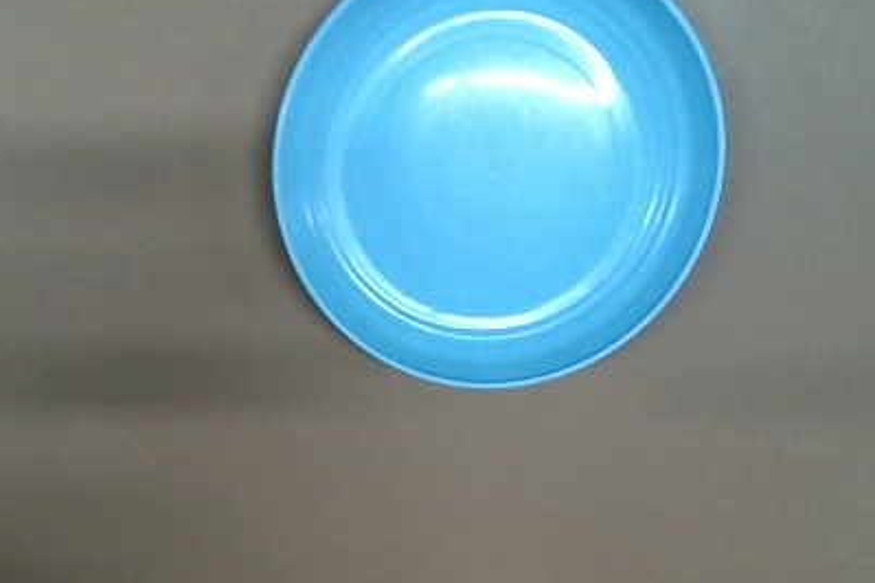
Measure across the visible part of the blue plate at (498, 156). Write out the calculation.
Actual span ≈ 19.6 cm
Opposite edges: (273, 159), (726, 159)
Apparent span = 726 - 273 = 453 px
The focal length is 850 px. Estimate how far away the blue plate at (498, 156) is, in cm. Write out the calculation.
Distance = focal length * actual span / apparent span = 850 * 19.6 / 453 = 36.8 cm
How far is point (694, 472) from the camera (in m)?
0.440
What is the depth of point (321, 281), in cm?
38.9
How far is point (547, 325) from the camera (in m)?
0.407
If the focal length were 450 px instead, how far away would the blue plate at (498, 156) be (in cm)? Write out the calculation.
Distance = focal length * actual span / apparent span = 450 * 19.6 / 453 = 19.5 cm
